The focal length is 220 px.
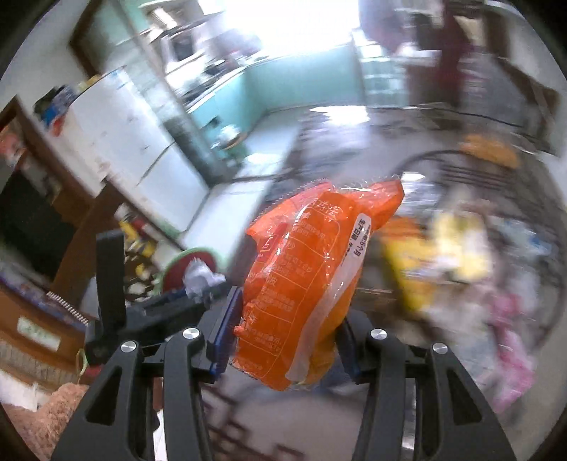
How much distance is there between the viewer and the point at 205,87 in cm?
168.7

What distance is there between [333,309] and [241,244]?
325mm

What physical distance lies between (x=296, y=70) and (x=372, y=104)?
1624 millimetres

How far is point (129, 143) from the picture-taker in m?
1.126

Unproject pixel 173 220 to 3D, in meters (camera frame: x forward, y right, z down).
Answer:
(1.607, -0.896, -0.147)

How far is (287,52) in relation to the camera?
5.841 feet

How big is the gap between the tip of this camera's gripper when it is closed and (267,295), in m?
0.044

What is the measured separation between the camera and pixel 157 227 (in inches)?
24.11

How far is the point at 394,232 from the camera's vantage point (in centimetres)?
26.3

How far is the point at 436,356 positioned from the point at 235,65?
3115mm

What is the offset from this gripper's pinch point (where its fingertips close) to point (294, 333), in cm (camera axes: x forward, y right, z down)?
(-4.4, 0.3, 0.3)

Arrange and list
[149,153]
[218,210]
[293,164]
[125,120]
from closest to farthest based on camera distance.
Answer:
1. [293,164]
2. [125,120]
3. [149,153]
4. [218,210]

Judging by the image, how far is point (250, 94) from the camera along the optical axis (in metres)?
2.228

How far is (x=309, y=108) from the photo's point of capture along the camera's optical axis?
2301 mm

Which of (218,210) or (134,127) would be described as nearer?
(134,127)

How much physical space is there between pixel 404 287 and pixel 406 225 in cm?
8.8

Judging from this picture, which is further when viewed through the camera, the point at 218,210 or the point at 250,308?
the point at 218,210

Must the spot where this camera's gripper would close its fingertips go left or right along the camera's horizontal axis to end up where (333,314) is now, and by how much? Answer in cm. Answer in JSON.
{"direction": "right", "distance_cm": 2.0}

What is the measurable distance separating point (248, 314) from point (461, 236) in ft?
0.817

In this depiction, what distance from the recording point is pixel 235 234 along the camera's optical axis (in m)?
1.504

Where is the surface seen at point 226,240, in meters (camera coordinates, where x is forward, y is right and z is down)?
(1.500, -0.405, 0.010)

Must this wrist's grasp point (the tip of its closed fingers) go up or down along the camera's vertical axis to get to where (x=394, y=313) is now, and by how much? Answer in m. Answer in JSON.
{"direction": "down", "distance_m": 0.051}

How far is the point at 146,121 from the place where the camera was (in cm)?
119.1

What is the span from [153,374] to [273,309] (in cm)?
5.7

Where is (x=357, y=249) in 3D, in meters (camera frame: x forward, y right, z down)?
(0.096, 0.033, 0.005)

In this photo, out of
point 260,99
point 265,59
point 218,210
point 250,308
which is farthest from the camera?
point 260,99

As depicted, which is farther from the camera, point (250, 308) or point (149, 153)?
point (149, 153)
